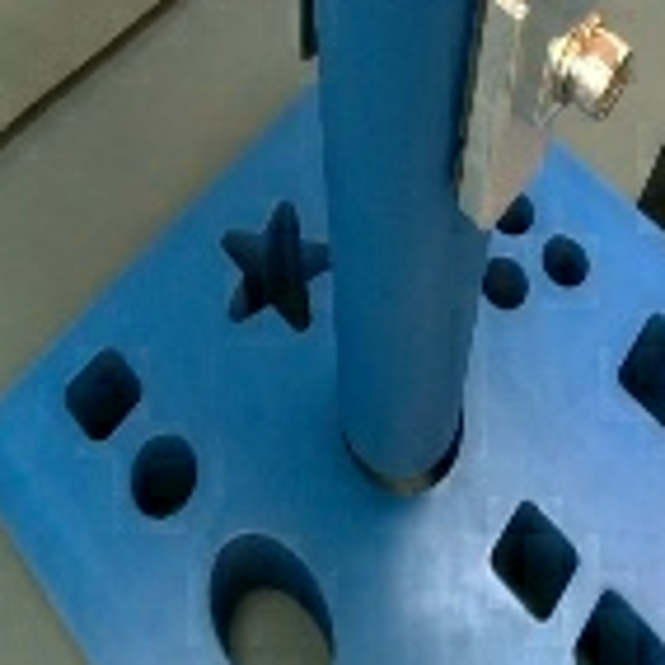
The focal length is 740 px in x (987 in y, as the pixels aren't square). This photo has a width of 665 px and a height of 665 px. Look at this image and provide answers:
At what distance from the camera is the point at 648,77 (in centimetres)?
39.1

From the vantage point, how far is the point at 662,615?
0.236 m

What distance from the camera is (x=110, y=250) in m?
0.349

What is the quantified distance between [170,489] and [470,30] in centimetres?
20.3

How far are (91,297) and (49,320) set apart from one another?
0.064ft

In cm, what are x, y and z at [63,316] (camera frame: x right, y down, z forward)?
(-12.1, -0.6, 33.5)

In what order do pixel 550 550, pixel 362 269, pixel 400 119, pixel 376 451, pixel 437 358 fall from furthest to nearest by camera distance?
pixel 550 550 > pixel 376 451 > pixel 437 358 > pixel 362 269 > pixel 400 119

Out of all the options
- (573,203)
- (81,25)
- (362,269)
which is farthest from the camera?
(81,25)

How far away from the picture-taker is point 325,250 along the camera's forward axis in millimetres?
292

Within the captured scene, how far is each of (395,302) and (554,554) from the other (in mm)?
126

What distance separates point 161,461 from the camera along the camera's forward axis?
0.268 m

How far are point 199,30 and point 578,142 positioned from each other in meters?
0.212

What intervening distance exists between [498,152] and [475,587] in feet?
0.478

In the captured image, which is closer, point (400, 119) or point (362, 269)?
point (400, 119)

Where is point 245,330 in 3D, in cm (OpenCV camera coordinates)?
(-3.2, -0.1, 27.6)

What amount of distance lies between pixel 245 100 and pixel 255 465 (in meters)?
0.182

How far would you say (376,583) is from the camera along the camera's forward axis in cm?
24.1

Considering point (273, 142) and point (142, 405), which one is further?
point (273, 142)

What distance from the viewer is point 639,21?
408 millimetres

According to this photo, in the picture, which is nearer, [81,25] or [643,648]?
[643,648]

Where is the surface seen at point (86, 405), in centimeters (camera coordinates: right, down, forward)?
(-9.1, 2.0, 27.9)

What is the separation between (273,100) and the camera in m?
0.385

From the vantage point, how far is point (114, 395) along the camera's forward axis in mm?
289
